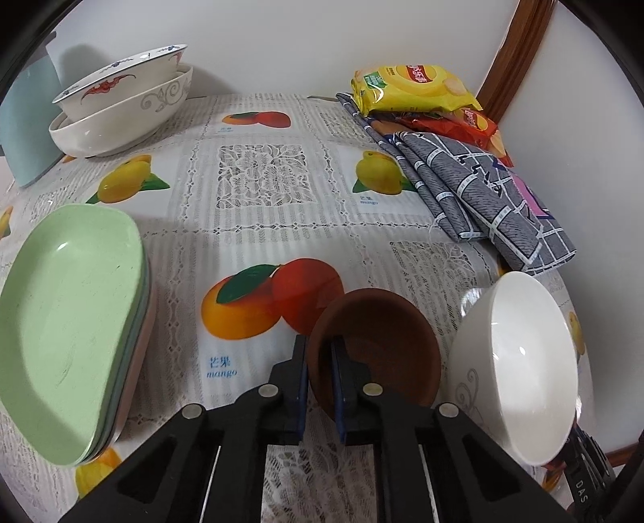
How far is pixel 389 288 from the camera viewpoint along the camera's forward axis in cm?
16.1

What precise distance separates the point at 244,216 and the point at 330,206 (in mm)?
67

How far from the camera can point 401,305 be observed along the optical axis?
0.119 metres

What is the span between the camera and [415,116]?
11.29 inches

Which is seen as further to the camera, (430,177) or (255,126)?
(255,126)

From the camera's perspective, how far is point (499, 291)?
0.109 metres

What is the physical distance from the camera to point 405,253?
0.180 meters

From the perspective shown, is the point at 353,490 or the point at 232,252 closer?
the point at 353,490

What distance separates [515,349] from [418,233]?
5.01 inches

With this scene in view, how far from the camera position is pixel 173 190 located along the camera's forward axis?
165 millimetres

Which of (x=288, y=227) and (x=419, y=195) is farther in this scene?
(x=419, y=195)

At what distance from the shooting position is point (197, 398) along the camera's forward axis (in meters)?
0.106

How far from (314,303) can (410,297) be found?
0.223ft

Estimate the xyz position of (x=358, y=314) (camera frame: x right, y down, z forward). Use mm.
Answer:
(21, 18, 125)

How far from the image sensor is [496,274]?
0.190 metres

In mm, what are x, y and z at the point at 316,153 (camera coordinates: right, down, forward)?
(-1, -124, 221)

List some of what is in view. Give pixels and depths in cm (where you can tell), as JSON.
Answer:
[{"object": "glossy white ceramic bowl", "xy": [523, 362], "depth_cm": 14.2}, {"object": "fruit-printed lace tablecloth", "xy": [258, 189]}]

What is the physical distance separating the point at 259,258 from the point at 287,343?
2.22 inches
